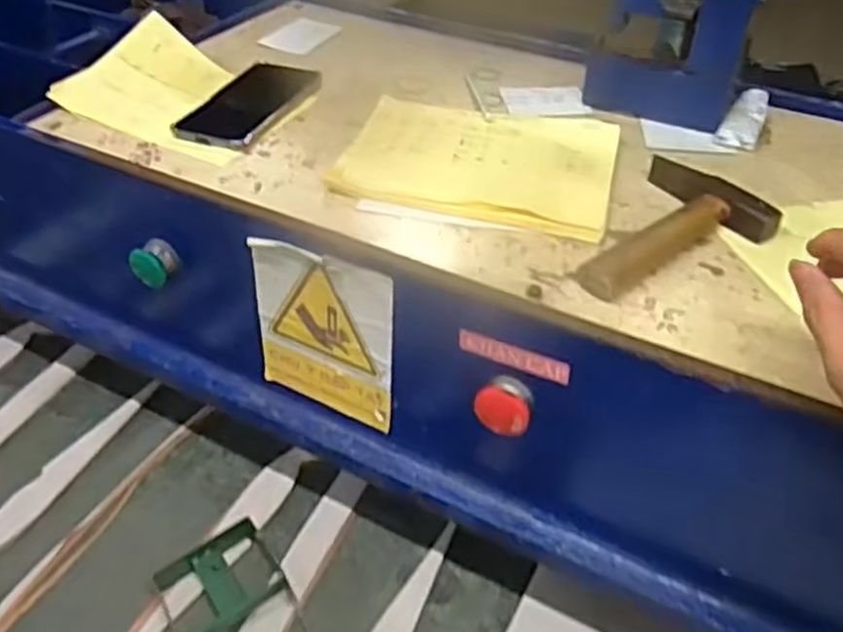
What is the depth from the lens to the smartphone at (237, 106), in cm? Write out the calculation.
Edge pixels: (172, 131), (320, 74)
Actual size across the view ≈ 15.3 cm
Size in pixels = √((320 - 172)² + (131 - 74)²) = 159 px
Focal length ≈ 760 px
Depth = focal length × actual size / size in pixels = 760 × 15.3 / 159 = 73.1 cm
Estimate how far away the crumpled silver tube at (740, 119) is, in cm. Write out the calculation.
Edge pixels: (765, 90), (728, 147)
Actual size across the view ≈ 6.5 cm
Size in pixels = √((765 - 728)² + (147 - 90)²) = 68 px
Depth = focal length × actual size / size in pixels = 760 × 6.5 / 68 = 72.6 cm
